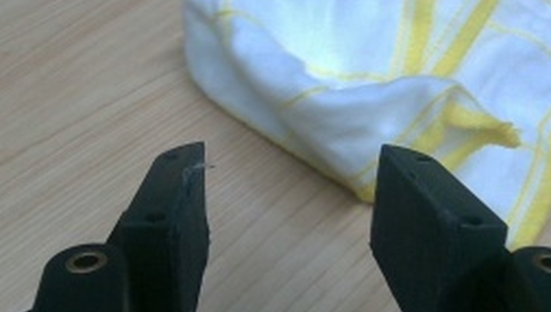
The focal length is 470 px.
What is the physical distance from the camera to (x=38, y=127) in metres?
0.203

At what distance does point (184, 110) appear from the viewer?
8.22 inches

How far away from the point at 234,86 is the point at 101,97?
0.066 m

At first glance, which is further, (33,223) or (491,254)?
(33,223)

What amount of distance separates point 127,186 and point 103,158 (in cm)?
1.9

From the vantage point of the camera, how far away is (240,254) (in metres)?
0.172

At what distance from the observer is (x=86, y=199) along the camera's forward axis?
18.4 cm

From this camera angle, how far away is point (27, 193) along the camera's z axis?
7.29 inches

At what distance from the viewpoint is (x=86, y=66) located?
0.223 meters

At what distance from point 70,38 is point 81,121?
56mm

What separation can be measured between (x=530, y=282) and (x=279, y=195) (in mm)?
123

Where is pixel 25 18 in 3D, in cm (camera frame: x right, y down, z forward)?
(-13.3, -7.3, 24.2)

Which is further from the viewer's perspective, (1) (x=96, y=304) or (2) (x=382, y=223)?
(2) (x=382, y=223)

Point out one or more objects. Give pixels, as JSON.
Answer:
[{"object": "cloth", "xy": [406, 70]}]

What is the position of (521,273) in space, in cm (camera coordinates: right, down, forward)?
(3.5, 1.7, 6.9)

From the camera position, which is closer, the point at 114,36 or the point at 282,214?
the point at 282,214

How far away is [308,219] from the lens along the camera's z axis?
0.589ft

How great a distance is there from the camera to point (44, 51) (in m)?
0.229
